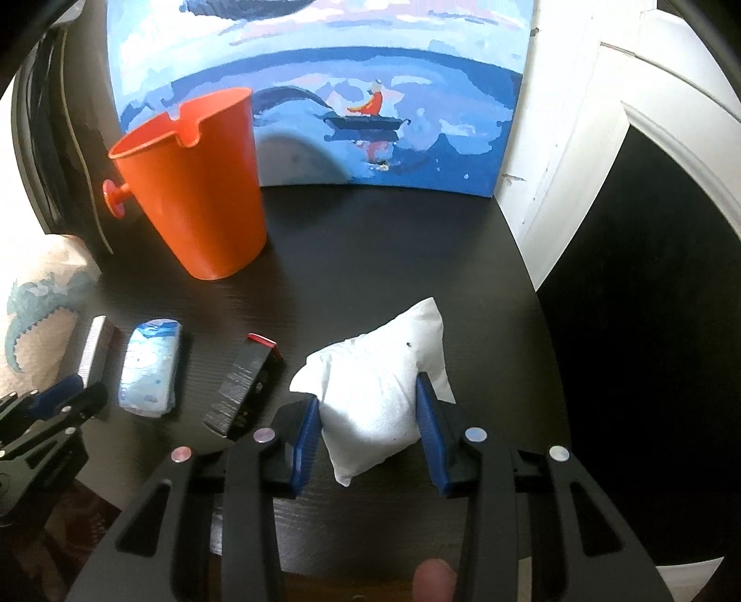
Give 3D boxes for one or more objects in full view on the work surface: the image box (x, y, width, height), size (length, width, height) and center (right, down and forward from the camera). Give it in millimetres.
1. black small box: [202, 333, 81, 107], [69, 25, 22], [-81, 58, 168] mm

